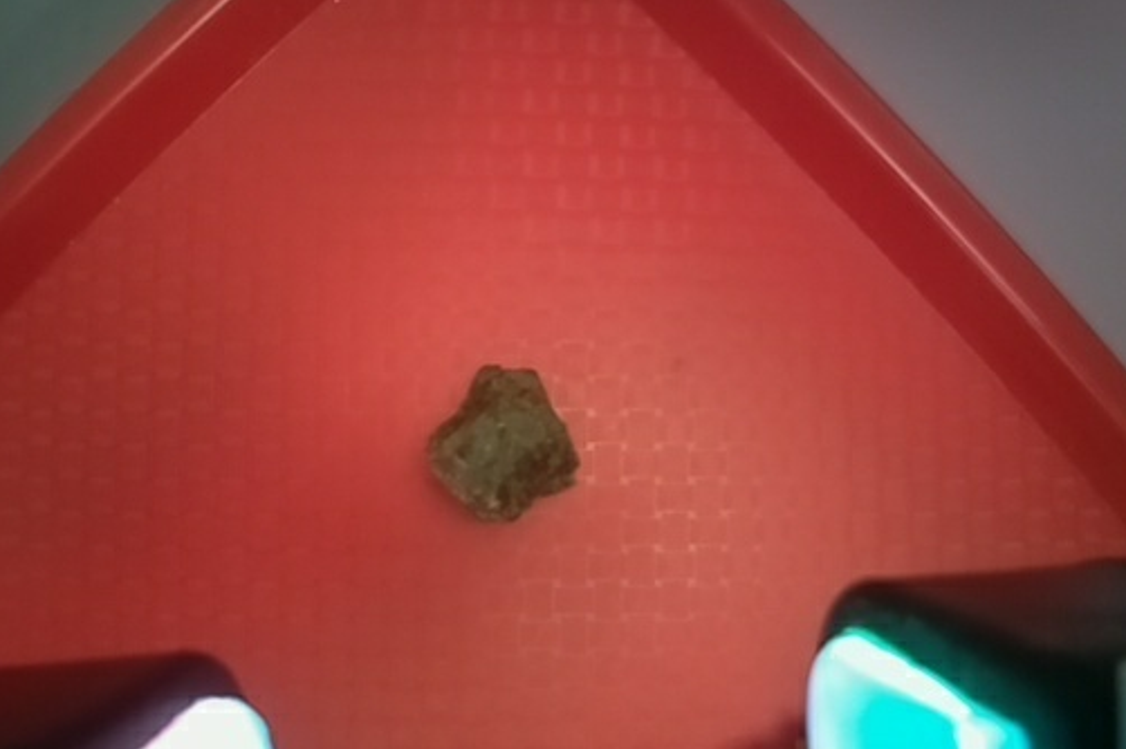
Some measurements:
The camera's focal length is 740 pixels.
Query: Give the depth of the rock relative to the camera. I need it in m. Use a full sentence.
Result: From the lens, the rock is about 0.162 m away.
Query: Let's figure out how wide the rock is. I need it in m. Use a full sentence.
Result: The width across the rock works out to 0.031 m.
